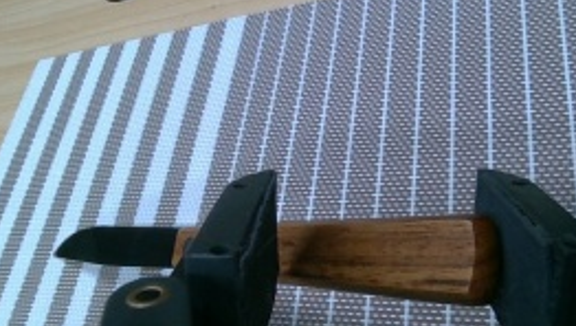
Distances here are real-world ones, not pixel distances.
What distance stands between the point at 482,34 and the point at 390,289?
0.405 feet

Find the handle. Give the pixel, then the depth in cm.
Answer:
(379, 258), 9.5 cm

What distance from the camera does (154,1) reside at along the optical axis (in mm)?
284

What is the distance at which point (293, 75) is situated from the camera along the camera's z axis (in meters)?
0.210

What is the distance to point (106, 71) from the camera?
274 mm

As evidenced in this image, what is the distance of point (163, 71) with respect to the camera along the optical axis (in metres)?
0.252

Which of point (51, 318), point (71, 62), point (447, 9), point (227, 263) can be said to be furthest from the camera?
point (71, 62)

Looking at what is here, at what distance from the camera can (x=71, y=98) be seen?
0.279 m

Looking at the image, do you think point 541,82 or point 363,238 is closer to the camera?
point 363,238

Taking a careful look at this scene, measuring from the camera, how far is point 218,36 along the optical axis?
0.245m

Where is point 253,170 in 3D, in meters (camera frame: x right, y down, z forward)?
(-0.013, 0.003, 0.197)

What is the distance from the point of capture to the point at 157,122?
0.237 m

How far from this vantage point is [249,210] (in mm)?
88

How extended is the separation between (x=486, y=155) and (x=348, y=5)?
9.8cm

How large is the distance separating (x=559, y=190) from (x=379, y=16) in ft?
0.344

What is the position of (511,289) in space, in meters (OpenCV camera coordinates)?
(0.039, 0.022, 0.080)

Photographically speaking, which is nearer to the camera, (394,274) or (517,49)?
(394,274)

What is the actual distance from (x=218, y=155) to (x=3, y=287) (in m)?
0.122
